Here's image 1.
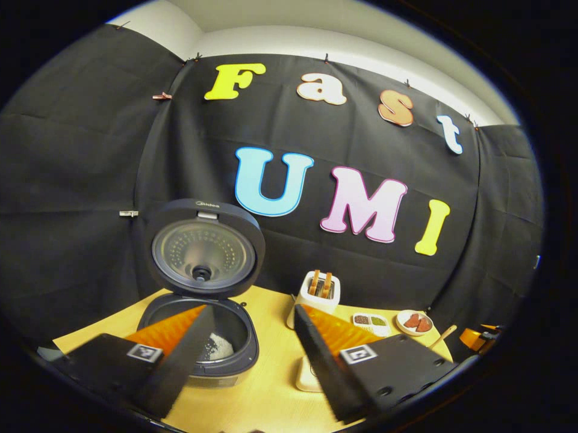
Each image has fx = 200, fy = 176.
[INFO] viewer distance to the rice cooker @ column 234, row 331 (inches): 13.1
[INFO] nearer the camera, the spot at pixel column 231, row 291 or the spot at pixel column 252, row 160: spot at pixel column 231, row 291
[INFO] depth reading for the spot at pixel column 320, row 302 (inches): 18.9
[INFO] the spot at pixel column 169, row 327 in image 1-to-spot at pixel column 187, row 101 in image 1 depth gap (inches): 25.1
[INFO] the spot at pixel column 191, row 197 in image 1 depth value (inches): 30.1
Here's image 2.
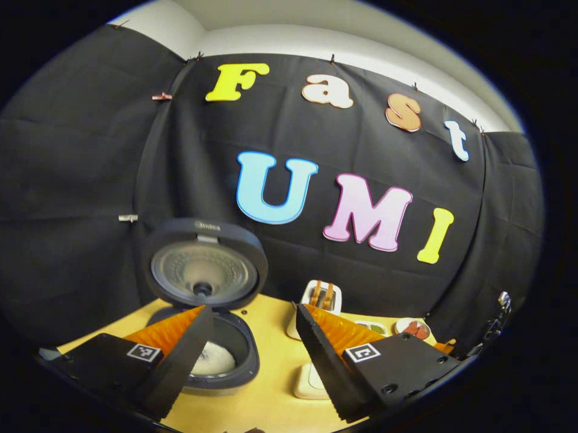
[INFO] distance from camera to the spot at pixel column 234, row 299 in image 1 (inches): 24.4
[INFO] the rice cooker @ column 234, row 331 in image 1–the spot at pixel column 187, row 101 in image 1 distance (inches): 43.9
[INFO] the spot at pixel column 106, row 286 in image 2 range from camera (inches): 21.6
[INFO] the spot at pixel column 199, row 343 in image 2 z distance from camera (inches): 3.7
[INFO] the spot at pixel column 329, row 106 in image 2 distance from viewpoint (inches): 28.0
